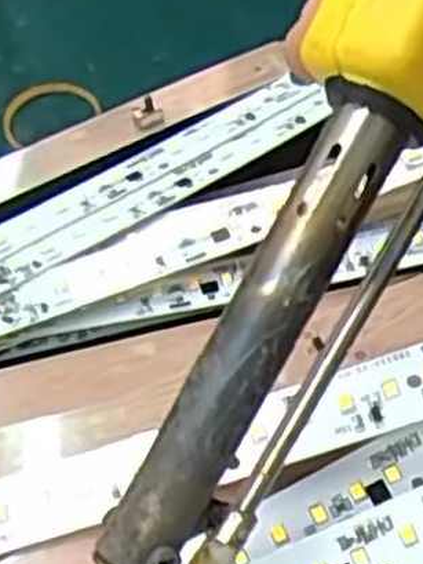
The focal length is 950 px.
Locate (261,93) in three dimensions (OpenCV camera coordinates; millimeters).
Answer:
(16, -59, 306)

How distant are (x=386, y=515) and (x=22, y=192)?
148 millimetres

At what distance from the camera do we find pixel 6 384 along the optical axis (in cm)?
24.2

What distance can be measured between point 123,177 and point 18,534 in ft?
0.389

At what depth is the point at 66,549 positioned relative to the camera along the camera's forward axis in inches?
7.94

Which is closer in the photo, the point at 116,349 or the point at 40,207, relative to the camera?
the point at 116,349

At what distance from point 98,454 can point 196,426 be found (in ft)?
0.226

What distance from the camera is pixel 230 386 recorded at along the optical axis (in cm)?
14.8

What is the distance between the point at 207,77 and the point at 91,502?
0.158 m

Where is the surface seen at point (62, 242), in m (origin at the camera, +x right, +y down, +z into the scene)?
(-0.041, -0.011, 0.264)

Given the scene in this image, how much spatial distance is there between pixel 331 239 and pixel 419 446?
7.8 centimetres

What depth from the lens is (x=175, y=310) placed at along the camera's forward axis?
9.82 inches

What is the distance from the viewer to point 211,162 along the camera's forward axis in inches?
11.11

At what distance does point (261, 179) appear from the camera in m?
0.274

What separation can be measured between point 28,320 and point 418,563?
4.51 inches

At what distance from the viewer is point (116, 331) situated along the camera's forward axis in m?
0.246

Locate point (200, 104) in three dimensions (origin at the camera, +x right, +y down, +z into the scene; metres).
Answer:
(-0.003, -0.055, 0.305)

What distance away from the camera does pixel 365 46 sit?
144 mm

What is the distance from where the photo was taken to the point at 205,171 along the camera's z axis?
0.912 ft
